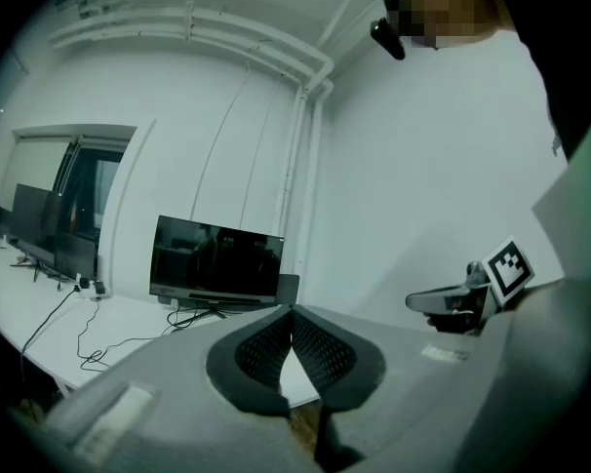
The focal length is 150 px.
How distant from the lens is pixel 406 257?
0.630 m

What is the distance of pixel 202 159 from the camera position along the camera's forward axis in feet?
2.598

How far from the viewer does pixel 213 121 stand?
0.807 m

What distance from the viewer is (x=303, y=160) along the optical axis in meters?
1.135

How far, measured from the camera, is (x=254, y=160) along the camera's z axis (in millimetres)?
955

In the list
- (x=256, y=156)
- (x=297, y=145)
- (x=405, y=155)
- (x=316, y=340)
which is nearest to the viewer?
(x=316, y=340)

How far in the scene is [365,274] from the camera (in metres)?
0.822

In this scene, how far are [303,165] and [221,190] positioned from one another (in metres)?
0.671

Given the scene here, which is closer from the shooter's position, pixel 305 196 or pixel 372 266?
pixel 372 266

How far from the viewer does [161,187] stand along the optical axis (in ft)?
2.217

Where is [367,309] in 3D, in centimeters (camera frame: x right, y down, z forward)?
(41.3, 42.4, 75.7)

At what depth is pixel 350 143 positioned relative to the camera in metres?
1.088

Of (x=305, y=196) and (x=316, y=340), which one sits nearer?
(x=316, y=340)

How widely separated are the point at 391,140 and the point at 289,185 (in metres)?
0.759

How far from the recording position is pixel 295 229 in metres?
1.072

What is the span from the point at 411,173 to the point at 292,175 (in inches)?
30.05

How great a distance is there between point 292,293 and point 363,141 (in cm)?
122.8

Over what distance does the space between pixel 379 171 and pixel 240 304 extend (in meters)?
1.126

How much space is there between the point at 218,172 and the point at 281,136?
0.593m

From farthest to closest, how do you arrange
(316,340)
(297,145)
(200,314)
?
(297,145)
(200,314)
(316,340)

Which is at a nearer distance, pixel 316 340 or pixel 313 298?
pixel 316 340

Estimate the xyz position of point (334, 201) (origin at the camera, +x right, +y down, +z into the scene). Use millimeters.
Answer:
(318, -289, 1175)

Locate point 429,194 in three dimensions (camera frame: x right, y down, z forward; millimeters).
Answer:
(652, -200, 558)
